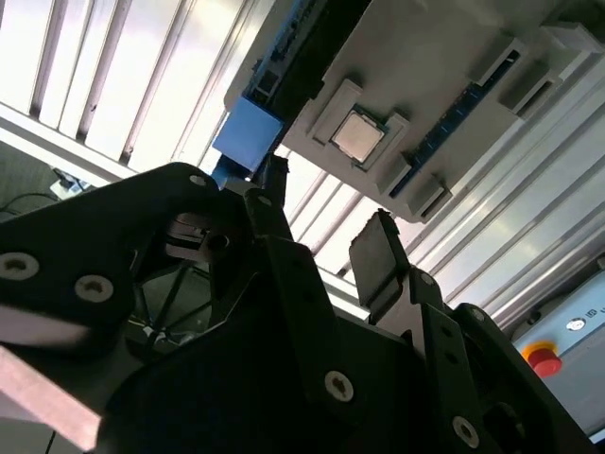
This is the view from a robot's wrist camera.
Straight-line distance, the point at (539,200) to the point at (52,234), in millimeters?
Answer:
390 millimeters
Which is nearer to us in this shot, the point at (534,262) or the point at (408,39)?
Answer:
the point at (408,39)
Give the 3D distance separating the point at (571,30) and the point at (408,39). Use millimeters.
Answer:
104 millimeters
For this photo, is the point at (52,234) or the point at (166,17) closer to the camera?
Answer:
the point at (52,234)
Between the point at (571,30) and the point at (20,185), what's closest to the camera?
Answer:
the point at (571,30)
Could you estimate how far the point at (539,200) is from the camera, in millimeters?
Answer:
349 millimeters
